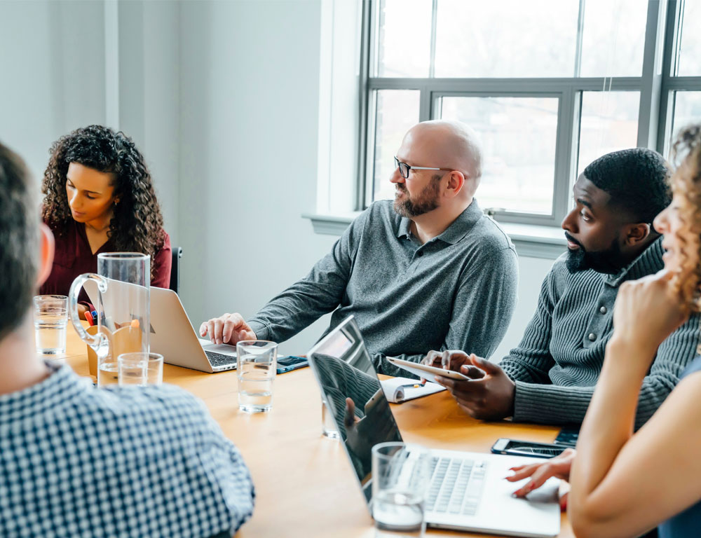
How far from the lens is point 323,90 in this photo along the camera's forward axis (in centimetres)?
354

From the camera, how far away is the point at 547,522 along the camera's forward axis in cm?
106

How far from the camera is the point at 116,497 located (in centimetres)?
81

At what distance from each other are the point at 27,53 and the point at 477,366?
9.40 ft

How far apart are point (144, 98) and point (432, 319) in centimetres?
224

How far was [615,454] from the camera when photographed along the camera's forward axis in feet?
3.30

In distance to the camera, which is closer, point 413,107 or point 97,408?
point 97,408

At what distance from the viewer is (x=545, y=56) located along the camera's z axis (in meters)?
3.24

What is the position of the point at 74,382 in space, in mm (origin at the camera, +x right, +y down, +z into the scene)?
(-282, 116, 799)

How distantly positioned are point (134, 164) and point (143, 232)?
0.22 meters

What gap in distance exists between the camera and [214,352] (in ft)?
6.25

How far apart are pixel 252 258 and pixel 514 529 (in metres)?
2.96

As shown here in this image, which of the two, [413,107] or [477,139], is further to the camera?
[413,107]

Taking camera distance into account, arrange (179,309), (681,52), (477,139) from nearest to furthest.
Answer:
(179,309), (477,139), (681,52)

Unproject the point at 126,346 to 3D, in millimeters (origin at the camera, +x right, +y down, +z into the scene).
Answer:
(-423, 146, 1476)

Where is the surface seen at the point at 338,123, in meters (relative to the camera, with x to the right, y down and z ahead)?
(-0.06, -0.68, 3.65)

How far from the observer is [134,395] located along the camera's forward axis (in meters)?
0.87

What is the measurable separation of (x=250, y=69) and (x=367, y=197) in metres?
0.83

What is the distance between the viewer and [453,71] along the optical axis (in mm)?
3502

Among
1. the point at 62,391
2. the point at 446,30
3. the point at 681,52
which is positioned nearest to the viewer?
the point at 62,391

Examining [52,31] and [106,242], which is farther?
[52,31]

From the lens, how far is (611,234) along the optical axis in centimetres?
173

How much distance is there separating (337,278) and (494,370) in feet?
3.24
